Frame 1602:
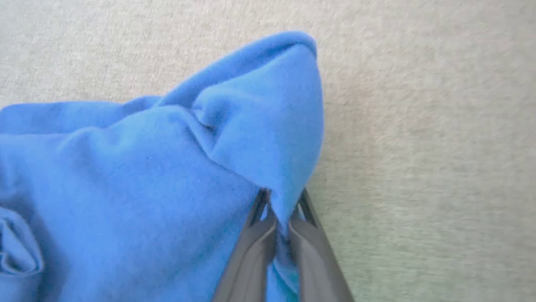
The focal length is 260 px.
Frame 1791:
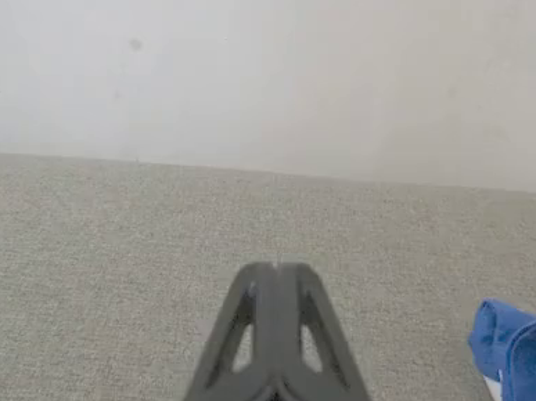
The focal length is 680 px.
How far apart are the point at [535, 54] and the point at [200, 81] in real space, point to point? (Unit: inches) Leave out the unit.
11.1
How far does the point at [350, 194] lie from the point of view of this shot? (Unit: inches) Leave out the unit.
18.1
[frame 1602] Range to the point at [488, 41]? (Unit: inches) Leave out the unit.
5.8
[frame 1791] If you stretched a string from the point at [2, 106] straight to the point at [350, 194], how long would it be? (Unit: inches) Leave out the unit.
13.2
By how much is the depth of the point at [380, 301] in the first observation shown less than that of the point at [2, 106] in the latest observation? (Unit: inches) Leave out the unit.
19.1
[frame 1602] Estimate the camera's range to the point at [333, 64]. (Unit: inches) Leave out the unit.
6.2
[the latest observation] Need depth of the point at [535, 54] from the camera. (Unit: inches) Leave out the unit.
22.1
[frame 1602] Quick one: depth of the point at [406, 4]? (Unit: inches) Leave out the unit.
6.5
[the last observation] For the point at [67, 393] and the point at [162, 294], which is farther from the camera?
point at [162, 294]
